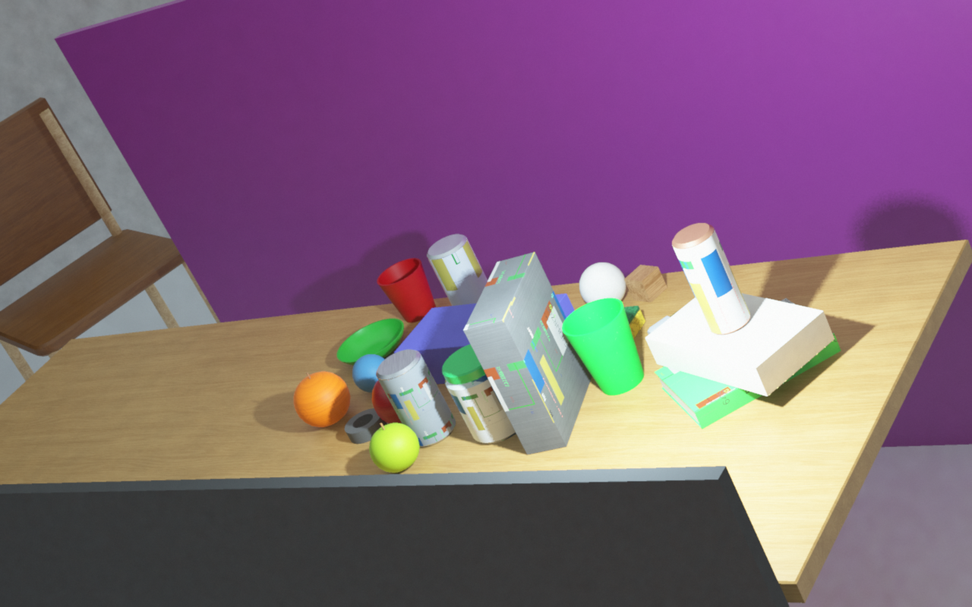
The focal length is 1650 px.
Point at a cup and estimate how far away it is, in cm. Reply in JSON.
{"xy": [408, 289], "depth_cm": 255.4}
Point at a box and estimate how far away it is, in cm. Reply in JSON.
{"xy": [528, 353], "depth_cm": 203.7}
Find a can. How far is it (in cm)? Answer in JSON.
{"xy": [416, 397], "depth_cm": 219.0}
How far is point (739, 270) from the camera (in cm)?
227.8
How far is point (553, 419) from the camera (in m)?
2.059
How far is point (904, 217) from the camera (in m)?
2.536
